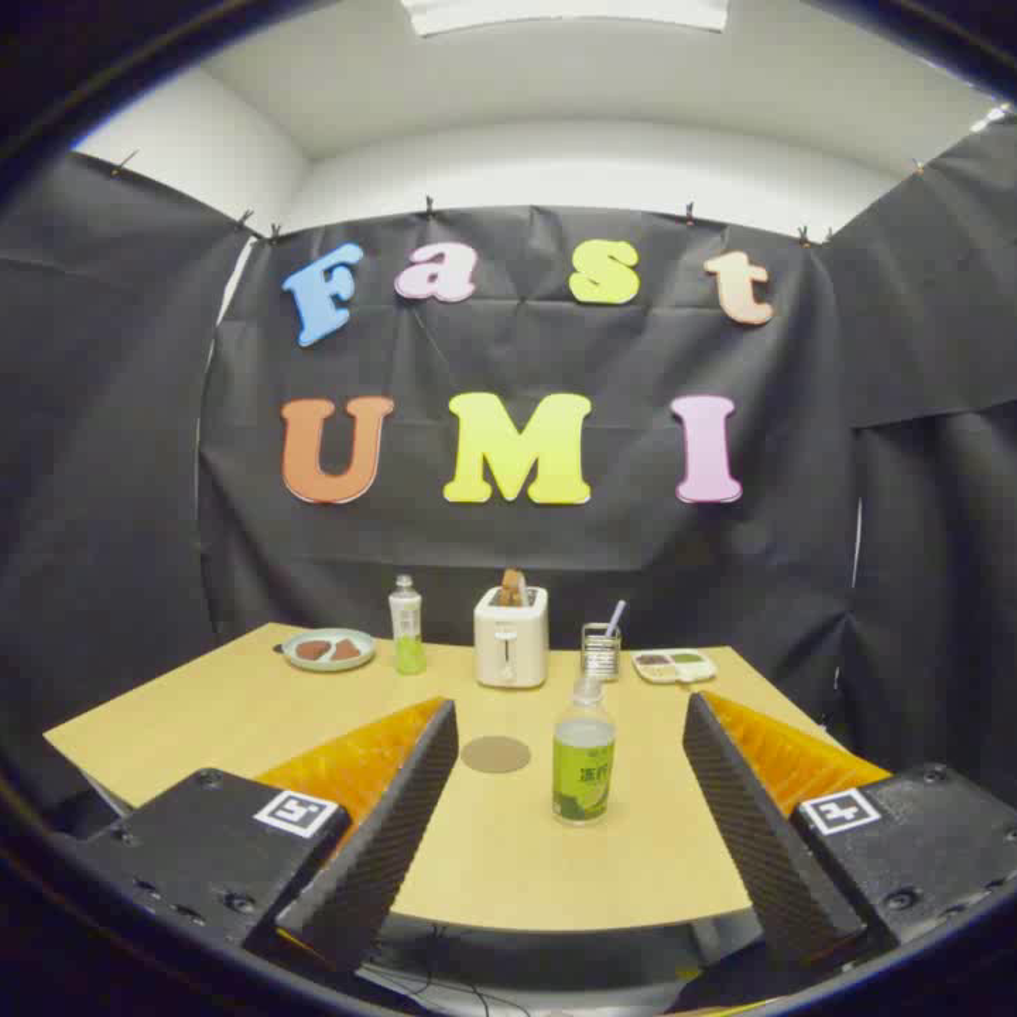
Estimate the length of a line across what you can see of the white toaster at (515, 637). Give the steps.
Actual size ~ 12.2 cm
Edge pixels: (475, 637), (547, 637)
Size in pixels = 547 - 475 = 72 px
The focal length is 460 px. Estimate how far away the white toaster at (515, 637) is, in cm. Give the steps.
Depth = focal length * actual size / size in pixels = 460 * 12.2 / 72 = 77.9 cm
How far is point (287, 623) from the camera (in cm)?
96.5
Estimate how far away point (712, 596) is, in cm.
104.3
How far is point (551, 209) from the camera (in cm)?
104.4
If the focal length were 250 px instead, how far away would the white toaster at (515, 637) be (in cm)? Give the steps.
Depth = focal length * actual size / size in pixels = 250 * 12.2 / 72 = 42.4 cm
